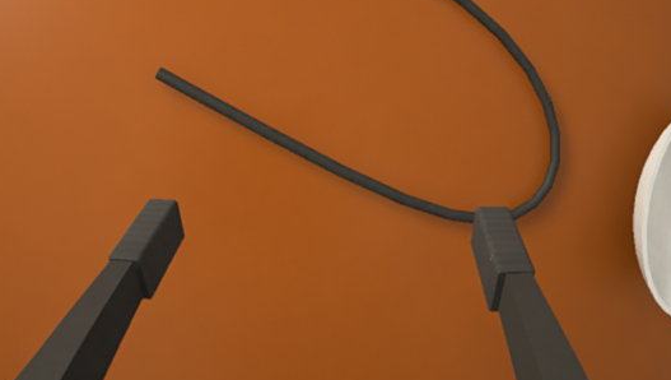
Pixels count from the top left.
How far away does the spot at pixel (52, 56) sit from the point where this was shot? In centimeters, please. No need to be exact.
18 centimetres
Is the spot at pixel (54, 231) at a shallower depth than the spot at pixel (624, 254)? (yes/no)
yes
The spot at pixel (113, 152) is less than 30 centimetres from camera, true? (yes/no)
yes
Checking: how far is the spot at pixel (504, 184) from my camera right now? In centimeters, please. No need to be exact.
23 centimetres
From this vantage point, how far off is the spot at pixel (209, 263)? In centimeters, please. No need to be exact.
21 centimetres
